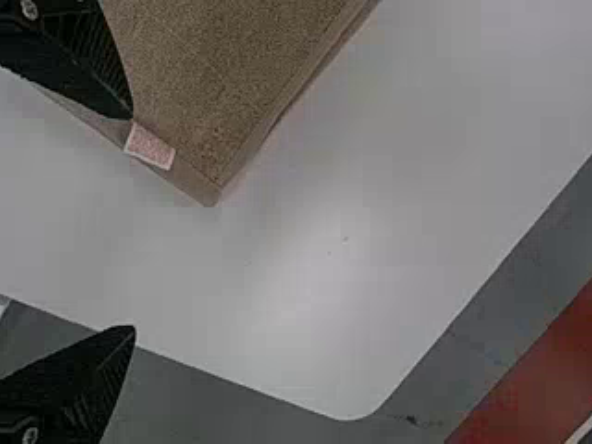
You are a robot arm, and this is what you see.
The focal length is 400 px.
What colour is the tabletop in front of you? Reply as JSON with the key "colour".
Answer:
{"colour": "white"}
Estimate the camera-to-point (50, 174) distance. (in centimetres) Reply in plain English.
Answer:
Roughly 24.8 cm.
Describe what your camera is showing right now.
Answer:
A folded brown cloth with a small pale tag lies on a white surface with a rounded corner, with two black gripper fingers at the left and a grey and red floor beyond the edge.
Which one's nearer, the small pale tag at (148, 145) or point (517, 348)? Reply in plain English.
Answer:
It's the small pale tag at (148, 145).
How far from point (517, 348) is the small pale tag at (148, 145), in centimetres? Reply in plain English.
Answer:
My estimate is 196.4 cm.
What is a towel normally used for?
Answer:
A towel is normally used for drying or wiping things.
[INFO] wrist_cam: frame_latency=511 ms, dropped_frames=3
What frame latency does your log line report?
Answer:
511 ms
